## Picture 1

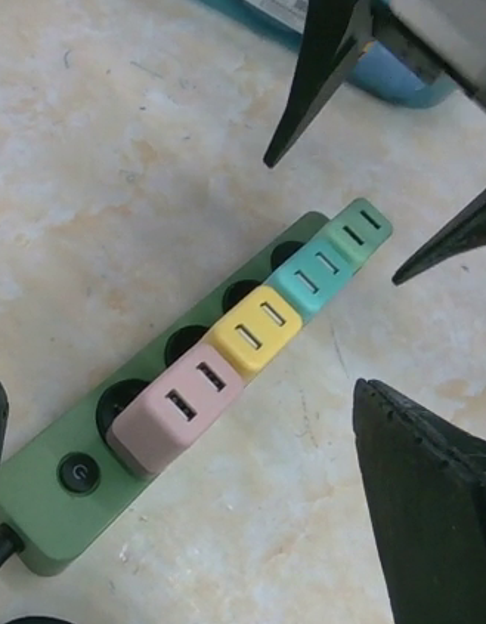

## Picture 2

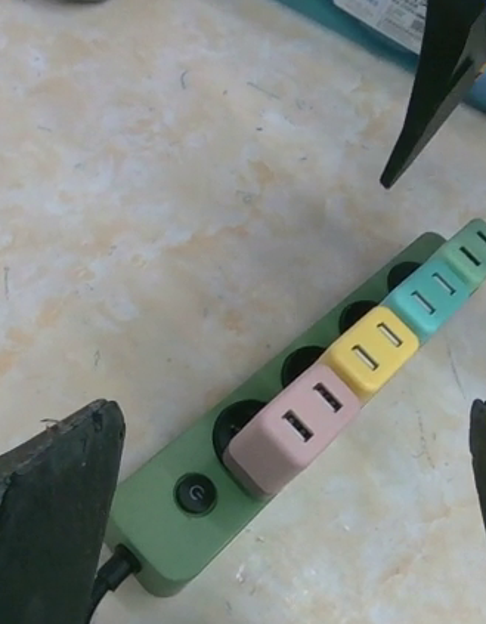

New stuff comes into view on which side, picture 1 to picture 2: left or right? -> left
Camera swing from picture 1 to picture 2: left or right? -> left
